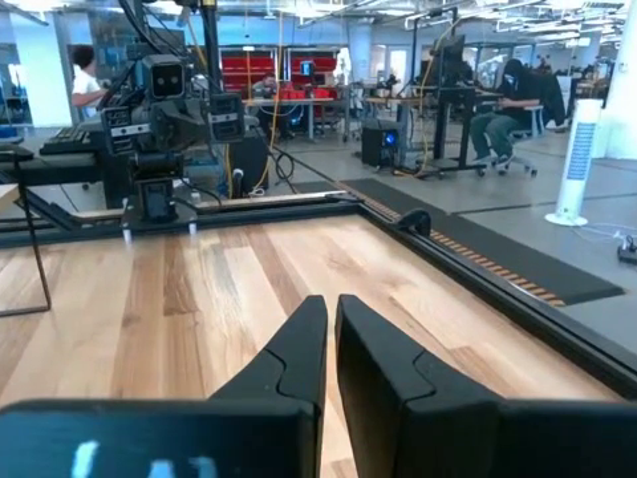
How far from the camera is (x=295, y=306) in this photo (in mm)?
498

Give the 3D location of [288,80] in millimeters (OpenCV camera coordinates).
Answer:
(-346, -1794, 4880)

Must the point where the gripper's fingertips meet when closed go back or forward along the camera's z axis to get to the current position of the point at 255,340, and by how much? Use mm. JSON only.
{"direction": "forward", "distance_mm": 319}

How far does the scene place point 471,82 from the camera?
5043 mm

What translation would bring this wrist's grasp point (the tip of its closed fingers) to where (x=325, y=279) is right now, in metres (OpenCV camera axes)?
(0.006, 0.033, 0.455)

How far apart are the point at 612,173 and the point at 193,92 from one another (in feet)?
19.060

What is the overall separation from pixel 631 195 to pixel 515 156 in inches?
64.13

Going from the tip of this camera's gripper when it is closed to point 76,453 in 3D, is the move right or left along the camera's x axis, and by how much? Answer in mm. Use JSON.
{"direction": "left", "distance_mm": 23}

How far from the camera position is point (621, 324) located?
87.83 inches

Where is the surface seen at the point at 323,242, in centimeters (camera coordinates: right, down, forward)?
(0.6, 0.5, 69.4)

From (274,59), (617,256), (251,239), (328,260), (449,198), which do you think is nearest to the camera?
(328,260)

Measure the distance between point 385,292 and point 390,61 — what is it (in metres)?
5.059

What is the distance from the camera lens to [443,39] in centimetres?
484.3

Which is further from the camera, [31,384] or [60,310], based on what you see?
[60,310]

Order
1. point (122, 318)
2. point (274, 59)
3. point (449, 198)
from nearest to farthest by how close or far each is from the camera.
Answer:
point (122, 318) → point (449, 198) → point (274, 59)

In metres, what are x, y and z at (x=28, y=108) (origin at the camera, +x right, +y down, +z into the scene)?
(-2.897, -1.308, 4.086)

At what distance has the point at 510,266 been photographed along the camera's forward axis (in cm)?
290.2

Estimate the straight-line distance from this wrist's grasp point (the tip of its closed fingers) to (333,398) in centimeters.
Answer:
26.7

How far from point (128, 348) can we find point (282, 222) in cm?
42.1

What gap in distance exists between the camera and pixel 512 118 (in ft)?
17.042

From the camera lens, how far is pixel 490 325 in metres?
0.463

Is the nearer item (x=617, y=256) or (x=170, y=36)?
(x=170, y=36)

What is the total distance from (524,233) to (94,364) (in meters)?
3.603

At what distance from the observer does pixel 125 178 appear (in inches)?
41.12

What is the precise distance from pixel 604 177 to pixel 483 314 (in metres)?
5.431

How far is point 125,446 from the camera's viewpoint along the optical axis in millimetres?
35
